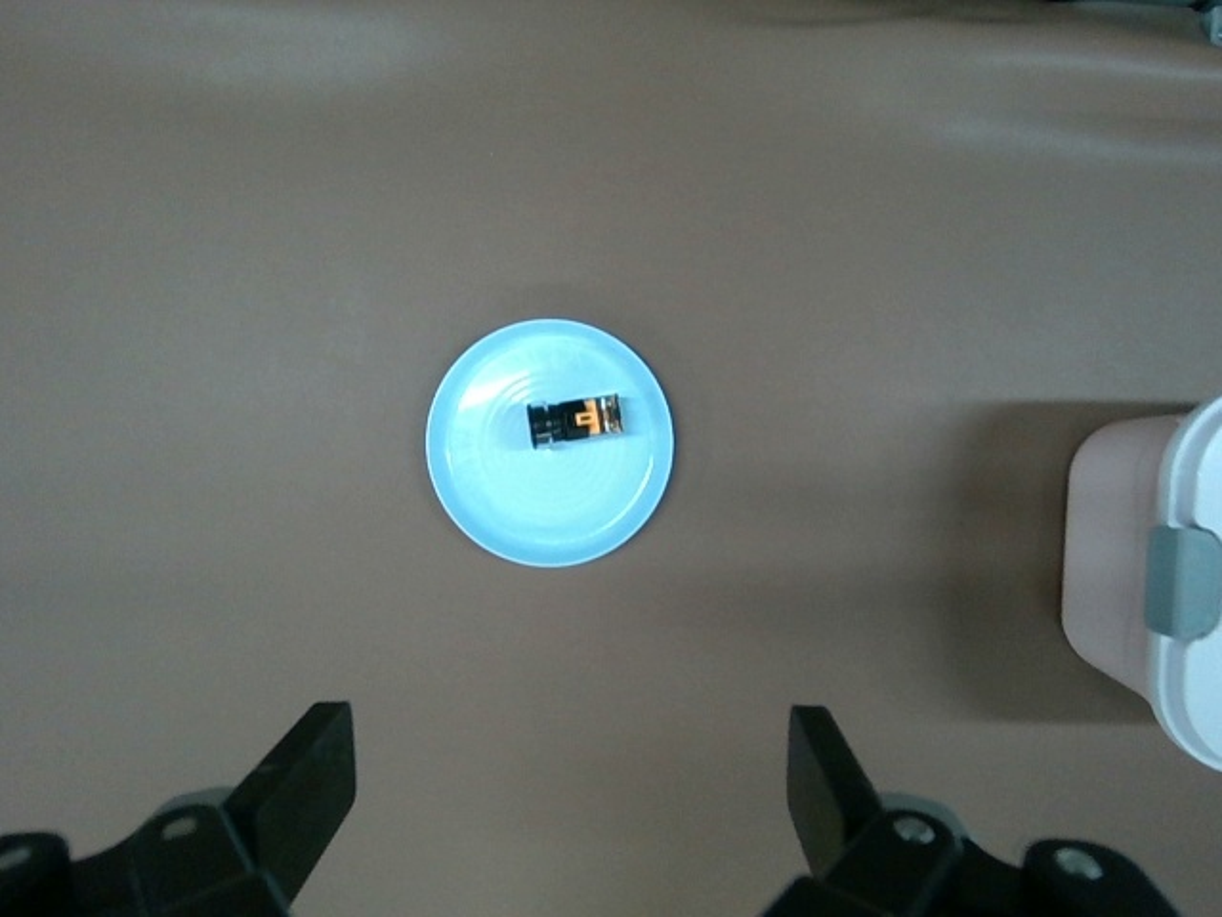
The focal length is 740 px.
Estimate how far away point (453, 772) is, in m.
0.59
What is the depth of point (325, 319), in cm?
56.8
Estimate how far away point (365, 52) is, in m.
0.56
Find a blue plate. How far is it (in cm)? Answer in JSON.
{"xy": [562, 505], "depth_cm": 57.2}
